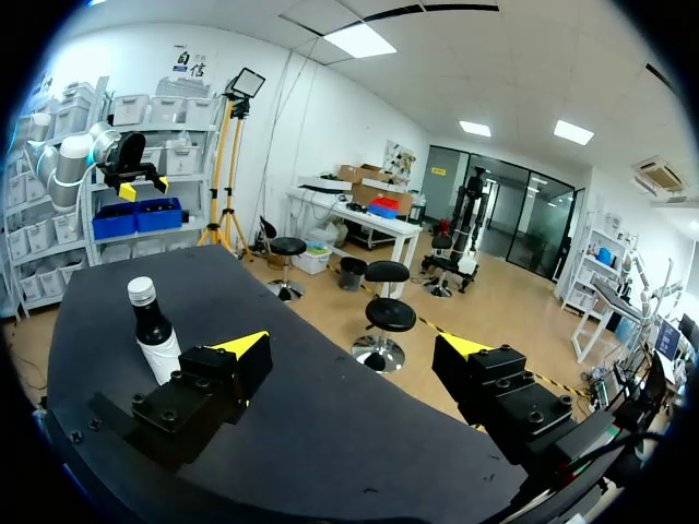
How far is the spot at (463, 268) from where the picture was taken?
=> Looks like 2.66 meters.
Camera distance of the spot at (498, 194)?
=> Roughly 4.37 meters from the viewpoint.
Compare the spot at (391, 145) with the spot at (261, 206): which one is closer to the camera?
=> I'd say the spot at (261, 206).
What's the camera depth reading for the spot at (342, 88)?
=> It's about 2.63 meters away.
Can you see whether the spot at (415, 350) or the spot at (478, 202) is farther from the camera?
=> The spot at (478, 202) is more distant.
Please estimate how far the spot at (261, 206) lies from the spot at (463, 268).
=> Roughly 2.58 meters.
